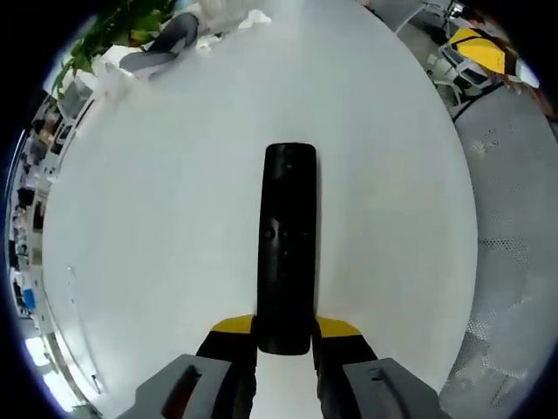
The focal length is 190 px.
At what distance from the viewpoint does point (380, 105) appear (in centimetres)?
14.4

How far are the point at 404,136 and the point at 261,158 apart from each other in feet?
0.45

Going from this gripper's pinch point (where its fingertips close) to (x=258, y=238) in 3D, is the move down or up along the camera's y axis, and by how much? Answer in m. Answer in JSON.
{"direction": "up", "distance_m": 0.040}

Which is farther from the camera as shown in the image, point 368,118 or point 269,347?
point 368,118

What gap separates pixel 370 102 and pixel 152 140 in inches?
9.54

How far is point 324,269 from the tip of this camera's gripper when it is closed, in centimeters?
3.4

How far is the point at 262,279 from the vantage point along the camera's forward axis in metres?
0.12

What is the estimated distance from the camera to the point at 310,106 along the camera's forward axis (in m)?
0.15

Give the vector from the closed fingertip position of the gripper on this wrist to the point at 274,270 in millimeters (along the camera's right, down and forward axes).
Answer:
(-7, -21, -8)

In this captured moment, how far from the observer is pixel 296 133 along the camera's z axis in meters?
0.14

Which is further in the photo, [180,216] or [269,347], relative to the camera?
[180,216]

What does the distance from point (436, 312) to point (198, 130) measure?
0.941 feet

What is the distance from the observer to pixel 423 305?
117 millimetres

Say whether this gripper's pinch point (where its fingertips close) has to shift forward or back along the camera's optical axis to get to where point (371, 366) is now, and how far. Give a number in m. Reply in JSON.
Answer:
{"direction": "back", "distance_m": 0.072}

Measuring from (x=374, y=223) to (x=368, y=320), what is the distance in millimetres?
76

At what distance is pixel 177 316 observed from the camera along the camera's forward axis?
0.13 meters

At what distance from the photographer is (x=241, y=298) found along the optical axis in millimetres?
127

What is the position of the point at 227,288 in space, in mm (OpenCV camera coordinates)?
(-47, 49, 129)

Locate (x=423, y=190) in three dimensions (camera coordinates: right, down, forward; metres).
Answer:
(0.119, -0.030, 0.130)

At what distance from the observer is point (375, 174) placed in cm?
13.4

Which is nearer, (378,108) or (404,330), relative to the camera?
(404,330)

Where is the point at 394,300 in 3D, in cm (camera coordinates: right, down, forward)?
(8.4, 6.1, 12.0)

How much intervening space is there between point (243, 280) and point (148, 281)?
102 mm

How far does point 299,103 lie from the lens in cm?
14.7

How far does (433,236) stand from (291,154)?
0.14 meters
